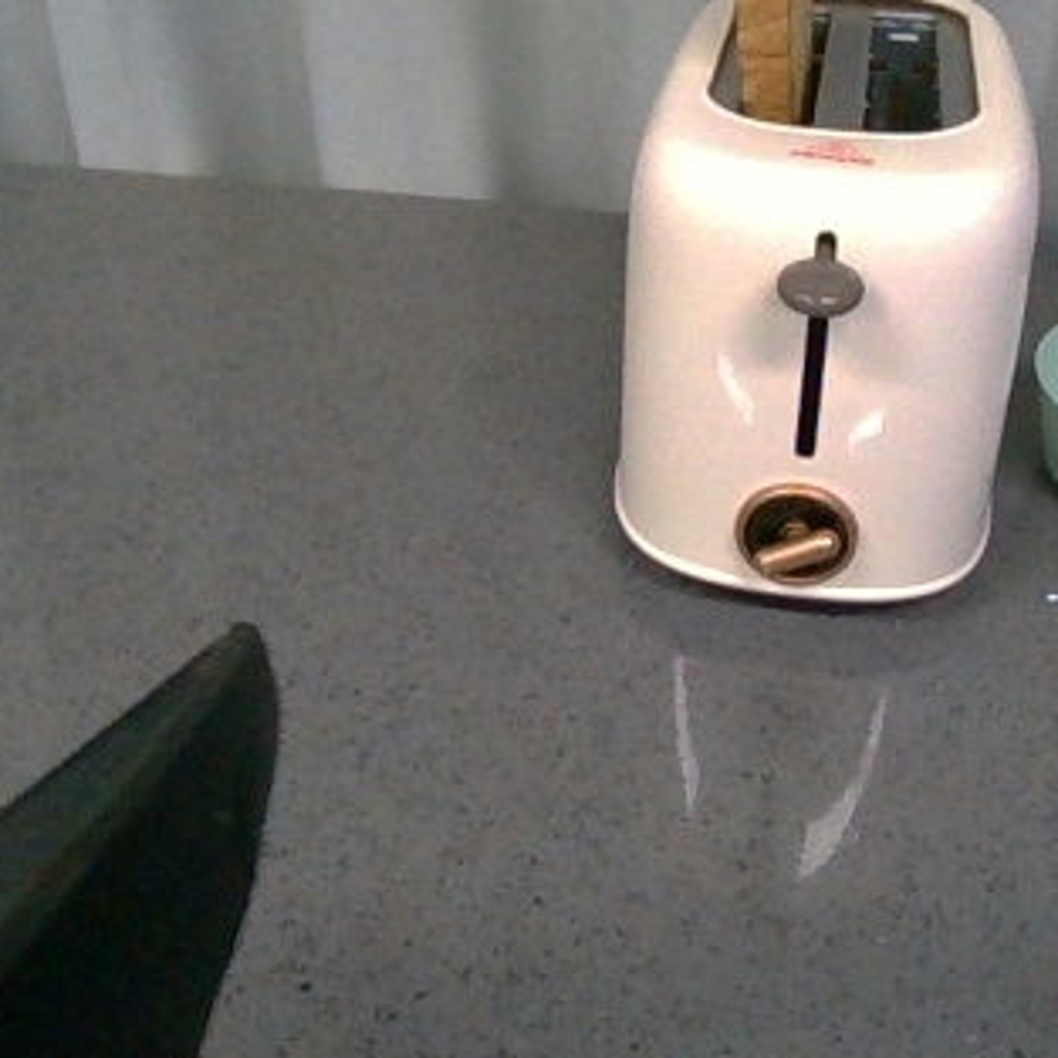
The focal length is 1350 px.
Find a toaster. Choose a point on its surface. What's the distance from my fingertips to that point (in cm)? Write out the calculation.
Where the fingertips would meet: at (769, 682), depth ~ 10.2 cm
Toaster: at (829, 268), depth ~ 36.9 cm
Forward = object depth - fingertip depth = 36.9 - 10.2 = 26.7 cm
Right of the fingertips ~ 4.0 cm
Down from the fingertips ~ -5.7 cm
Total distance = sqrt(forward**2 + right**2 + down**2) = sqrt(26.7**2 + 4.0**2 + (-5.7)**2) = 27.6 cm
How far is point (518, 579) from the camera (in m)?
0.479
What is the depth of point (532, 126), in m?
0.749
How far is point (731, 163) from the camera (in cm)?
38.6
